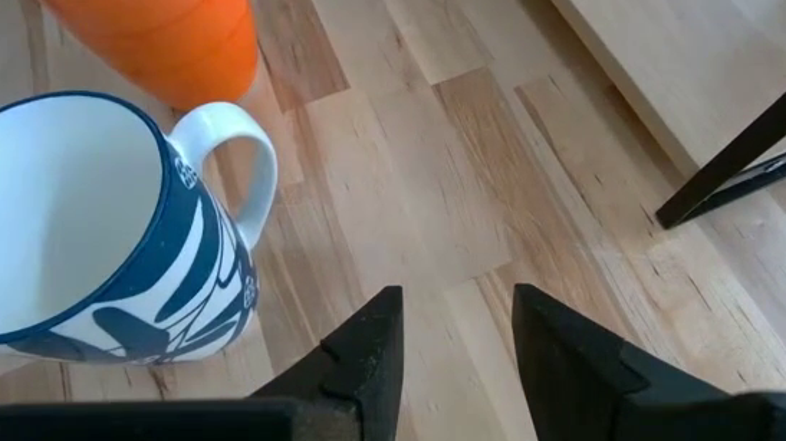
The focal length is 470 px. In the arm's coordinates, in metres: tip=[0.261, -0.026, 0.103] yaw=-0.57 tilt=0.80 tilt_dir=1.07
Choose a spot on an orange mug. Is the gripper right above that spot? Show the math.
Orange mug: pixel (161, 16)
Going straight down, the gripper lands at: (461, 374)
Error right in the image ≈ -0.126 m
Error up in the image ≈ 0.139 m
Image right, in the arm's axes = (cos(yaw), sin(yaw)) = (cos(-0.57), sin(-0.57)) = (0.842, -0.540)
Image up, in the arm's axes = (-sin(yaw), cos(yaw)) = (0.540, 0.842)
Move = error right · image right + error up · image up = -0.126 · (0.842, -0.540) + 0.139 · (0.540, 0.842) = (-0.031, 0.185) m
Goal = tip + move = (0.261, -0.026) + (-0.031, 0.185) = (0.230, 0.159) m
Distance to move = √((-0.031)² + 0.185²) = 0.188 m
Lined up (within 0.02 m)? 0.188 ≥ 0.02, so no
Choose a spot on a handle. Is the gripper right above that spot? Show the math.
Handle: pixel (216, 122)
Going straight down, the gripper lands at: (461, 374)
Error right in the image ≈ -0.082 m
Error up in the image ≈ 0.070 m
Image right, in the arm's axes = (cos(yaw), sin(yaw)) = (cos(-0.57), sin(-0.57)) = (0.842, -0.540)
Image up, in the arm's axes = (-sin(yaw), cos(yaw)) = (0.540, 0.842)
Move = error right · image right + error up · image up = -0.082 · (0.842, -0.540) + 0.070 · (0.540, 0.842) = (-0.031, 0.103) m
Goal = tip + move = (0.261, -0.026) + (-0.031, 0.103) = (0.230, 0.077) m
Distance to move = √((-0.031)² + 0.103²) = 0.108 m
Lined up (within 0.02 m)? 0.108 ≥ 0.02, so no
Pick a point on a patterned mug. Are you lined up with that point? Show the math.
Patterned mug: pixel (91, 178)
Going straight down, the gripper lands at: (461, 374)
Error right in the image ≈ -0.133 m
Error up in the image ≈ 0.058 m
Image right, in the arm's axes = (cos(yaw), sin(yaw)) = (cos(-0.57), sin(-0.57)) = (0.842, -0.540)
Image up, in the arm's axes = (-sin(yaw), cos(yaw)) = (0.540, 0.842)
Move = error right · image right + error up · image up = -0.133 · (0.842, -0.540) + 0.058 · (0.540, 0.842) = (-0.081, 0.121) m
Goal = tip + move = (0.261, -0.026) + (-0.081, 0.121) = (0.180, 0.095) m
Distance to move = √((-0.081)² + 0.121²) = 0.146 m
Lined up (within 0.02 m)? 0.146 ≥ 0.02, so no
